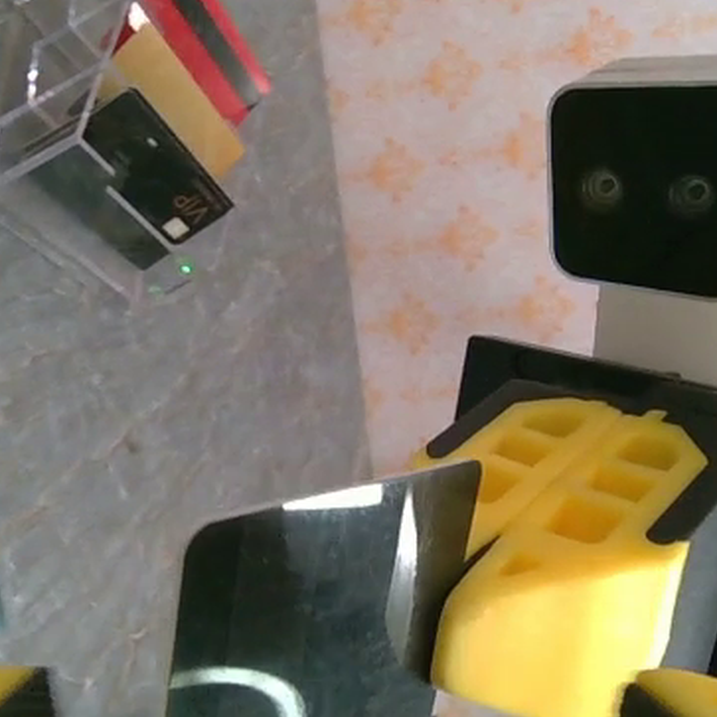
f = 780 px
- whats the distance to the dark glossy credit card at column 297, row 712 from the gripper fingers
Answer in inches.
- 0.2 in
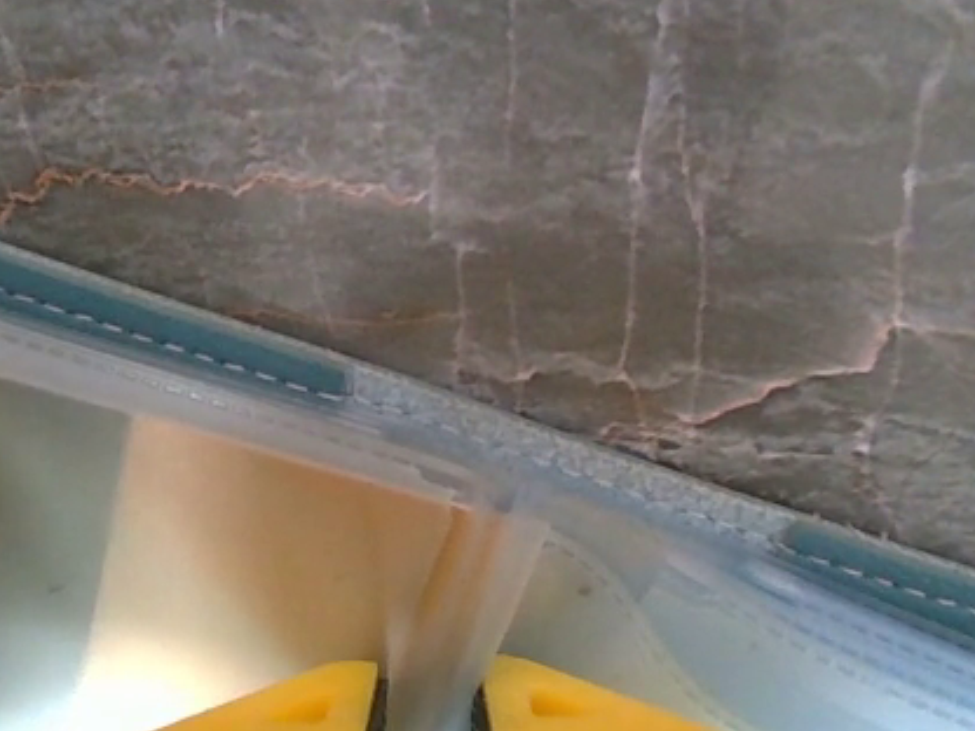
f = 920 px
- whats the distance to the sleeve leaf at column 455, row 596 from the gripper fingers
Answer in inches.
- 0.5 in
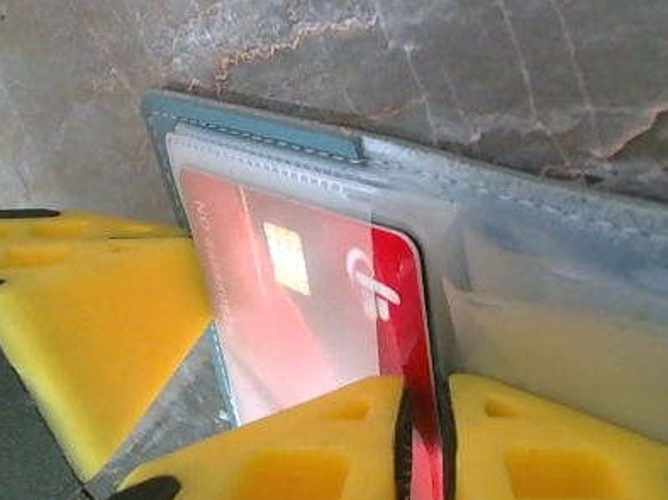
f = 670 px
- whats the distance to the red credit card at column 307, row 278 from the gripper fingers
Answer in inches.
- 1.1 in
